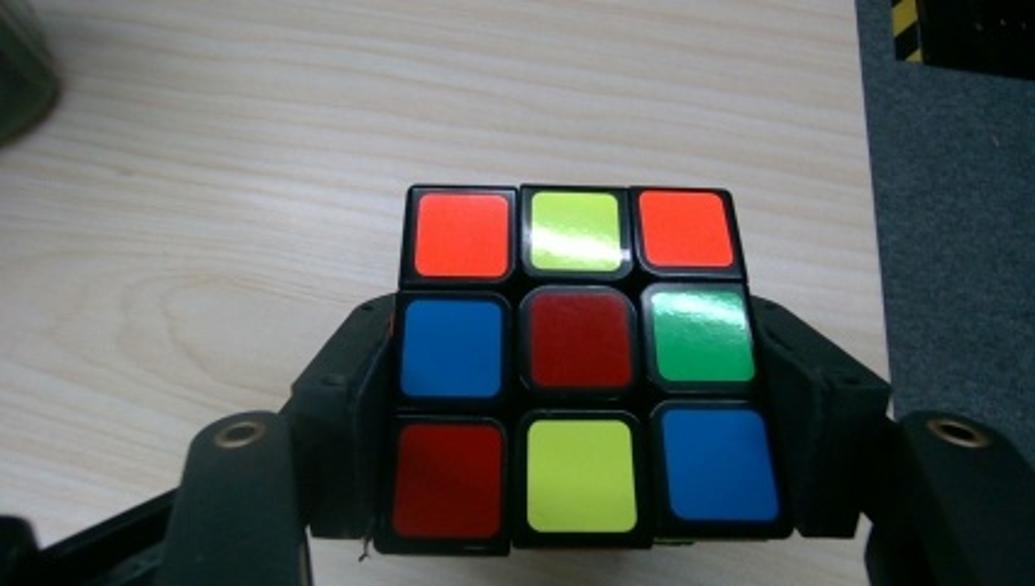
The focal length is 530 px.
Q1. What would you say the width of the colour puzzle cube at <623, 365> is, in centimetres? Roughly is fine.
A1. 6 centimetres

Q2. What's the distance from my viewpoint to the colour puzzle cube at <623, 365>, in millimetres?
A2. 79 millimetres

